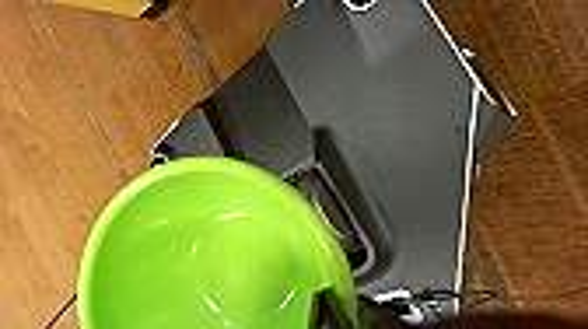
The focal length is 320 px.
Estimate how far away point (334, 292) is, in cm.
12.9
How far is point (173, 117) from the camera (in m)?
1.030
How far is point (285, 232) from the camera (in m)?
0.154
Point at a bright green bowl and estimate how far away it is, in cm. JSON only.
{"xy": [211, 253], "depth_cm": 16.5}
